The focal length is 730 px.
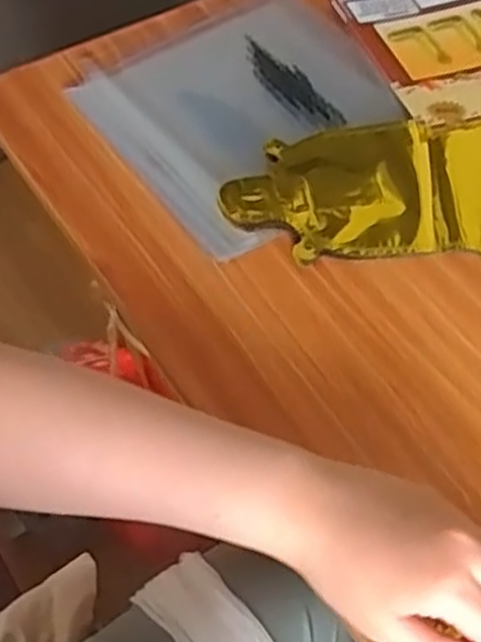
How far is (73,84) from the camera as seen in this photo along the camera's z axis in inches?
24.66

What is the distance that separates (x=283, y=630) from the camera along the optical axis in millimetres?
574

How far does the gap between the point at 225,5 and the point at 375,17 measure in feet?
0.410

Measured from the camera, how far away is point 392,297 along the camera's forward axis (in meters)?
0.486

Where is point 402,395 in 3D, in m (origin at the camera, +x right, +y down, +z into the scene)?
(0.102, 0.047, 0.452)

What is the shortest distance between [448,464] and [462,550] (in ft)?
0.350

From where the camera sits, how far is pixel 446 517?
33.8 centimetres

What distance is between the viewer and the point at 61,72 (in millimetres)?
633

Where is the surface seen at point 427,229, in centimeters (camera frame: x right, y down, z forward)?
(13.6, -6.4, 53.3)

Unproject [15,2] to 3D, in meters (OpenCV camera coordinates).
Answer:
(-0.425, -0.603, 1.673)

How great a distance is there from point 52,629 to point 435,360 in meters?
0.448

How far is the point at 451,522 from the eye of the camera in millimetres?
337

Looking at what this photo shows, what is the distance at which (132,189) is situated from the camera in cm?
55.9

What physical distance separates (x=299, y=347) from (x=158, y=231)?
133 millimetres

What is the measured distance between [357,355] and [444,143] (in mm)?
198

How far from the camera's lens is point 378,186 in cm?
54.5

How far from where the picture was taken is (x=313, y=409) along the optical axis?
46.1cm

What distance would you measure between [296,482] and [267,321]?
159mm
